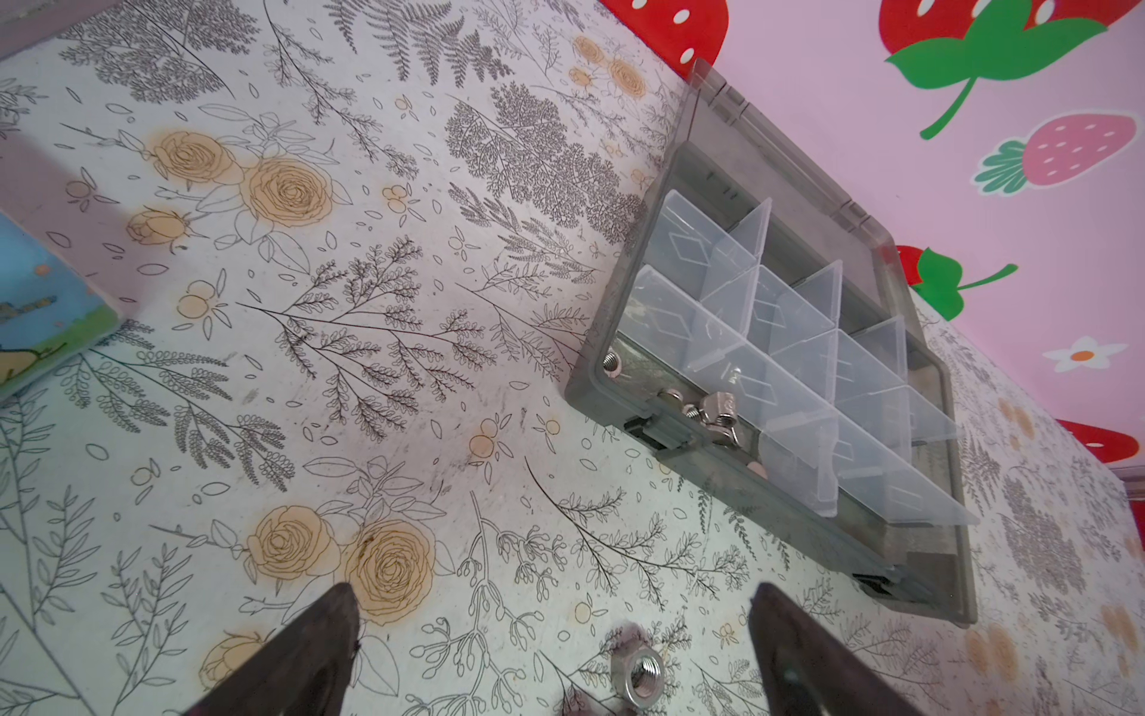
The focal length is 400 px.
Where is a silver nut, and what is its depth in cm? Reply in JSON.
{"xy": [638, 664], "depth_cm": 20.6}
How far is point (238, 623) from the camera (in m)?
0.151
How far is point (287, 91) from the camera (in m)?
0.225
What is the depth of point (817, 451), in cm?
24.0
